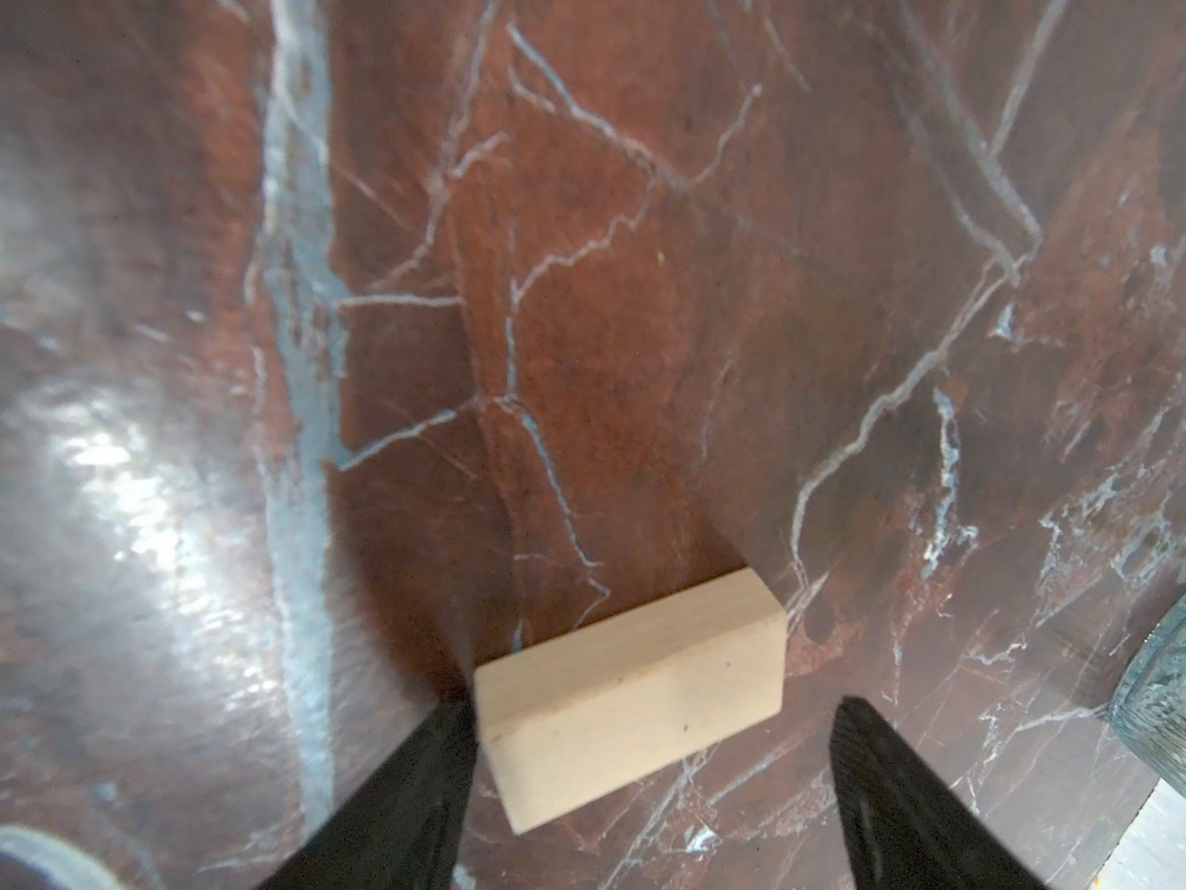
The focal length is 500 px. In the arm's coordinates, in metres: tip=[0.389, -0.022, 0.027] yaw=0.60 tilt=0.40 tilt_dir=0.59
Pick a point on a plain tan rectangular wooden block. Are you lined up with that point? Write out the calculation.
Plain tan rectangular wooden block: at (628, 718)
Spot straight below the gripper: (652, 725)
Error right in the image ~ -0.004 m
Error up in the image ~ 0.005 m
Image right, in the arm's axes = (cos(yaw), sin(yaw)) = (cos(0.60), sin(0.60)) = (0.825, 0.565)
Image up, in the arm's axes = (-sin(yaw), cos(yaw)) = (-0.565, 0.825)
Move = error right * image right + error up * image up = -0.004 * (0.825, 0.565) + 0.005 * (-0.565, 0.825) = (-0.006, 0.002) m
Goal = tip + move = (0.389, -0.022) + (-0.006, 0.002) = (0.383, -0.020) m
Length of the move = sqrt((-0.006)**2 + 0.002**2) = 0.006 m
Lined up (within 0.02 m)? 0.006 < 0.02, so yes
